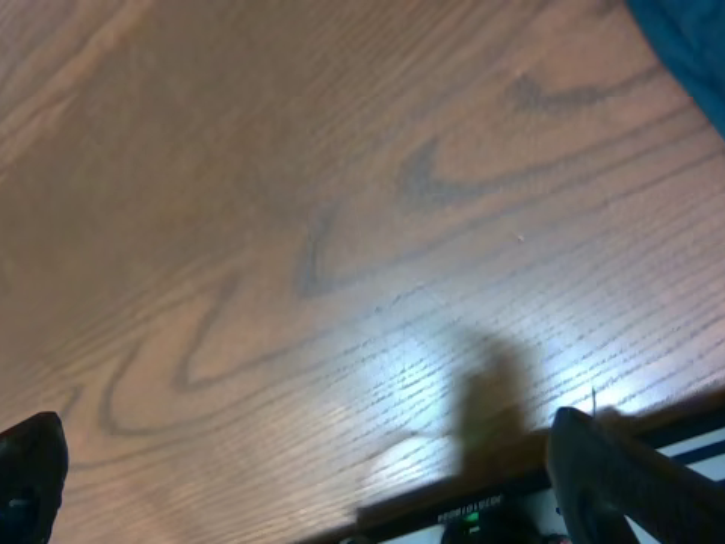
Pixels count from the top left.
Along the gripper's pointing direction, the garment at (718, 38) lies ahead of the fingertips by 17.4 centimeters.
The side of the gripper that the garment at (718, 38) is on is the right.
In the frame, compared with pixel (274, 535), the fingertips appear higher.
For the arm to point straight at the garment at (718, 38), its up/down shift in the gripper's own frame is 7.5 centimeters up.
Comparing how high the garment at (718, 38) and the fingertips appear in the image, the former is higher.
